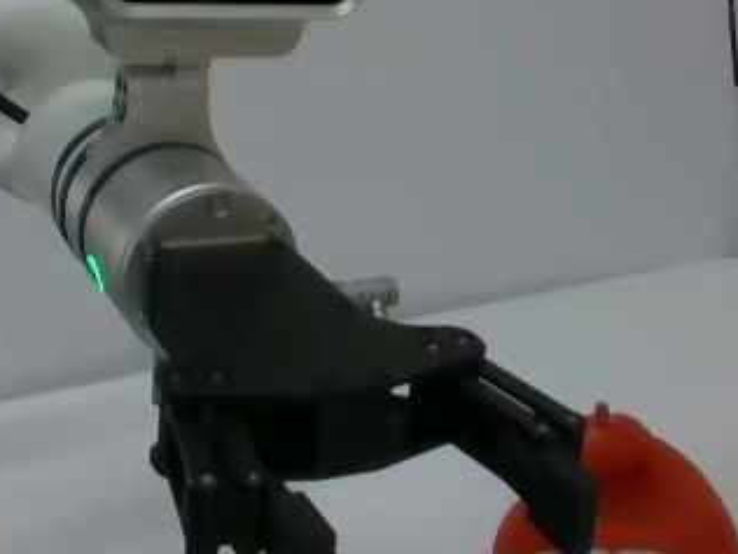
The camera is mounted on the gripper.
### how far away is the surface at column 603, row 232 from the camera in this shot
Use cm. Round it.
97 cm.

### Which of the two, the surface at column 391, row 239 or the surface at column 131, row 485, is further from the camera?
The surface at column 391, row 239.

### is the surface at column 232, row 419 more distant from the lens than the surface at column 423, row 204
(Y/N)
N.

### Find the depth of the surface at column 430, row 43. Use cm. Round it.
89 cm.

### Compute the depth of the surface at column 594, row 64 in camera coordinates. Use cm. Round it.
93 cm.

### How long would a straight line from the surface at column 232, row 419 to the surface at column 131, row 485 be? Use cm. Round it.
36 cm.

